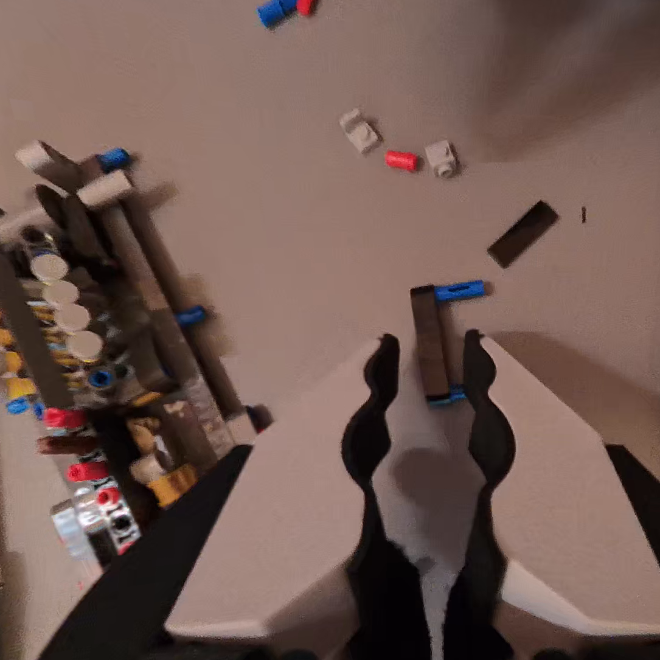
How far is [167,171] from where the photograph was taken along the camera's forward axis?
0.658 ft

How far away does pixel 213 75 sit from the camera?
0.203m

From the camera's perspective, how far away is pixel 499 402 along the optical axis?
0.326 feet

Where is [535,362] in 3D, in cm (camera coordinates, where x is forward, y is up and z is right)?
(15.0, -1.1, 6.8)

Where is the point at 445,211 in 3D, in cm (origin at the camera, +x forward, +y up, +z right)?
(16.8, 3.9, 4.1)

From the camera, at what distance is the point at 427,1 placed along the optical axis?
0.184 m

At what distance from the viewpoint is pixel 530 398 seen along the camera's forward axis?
3.94 inches

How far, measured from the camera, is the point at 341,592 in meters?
0.065

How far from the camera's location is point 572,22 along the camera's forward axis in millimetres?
168

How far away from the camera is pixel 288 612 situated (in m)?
0.063

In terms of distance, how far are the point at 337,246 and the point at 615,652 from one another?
147 mm

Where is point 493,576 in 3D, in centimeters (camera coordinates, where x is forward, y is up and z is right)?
(6.4, -3.6, 2.4)

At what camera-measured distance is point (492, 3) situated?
177 millimetres
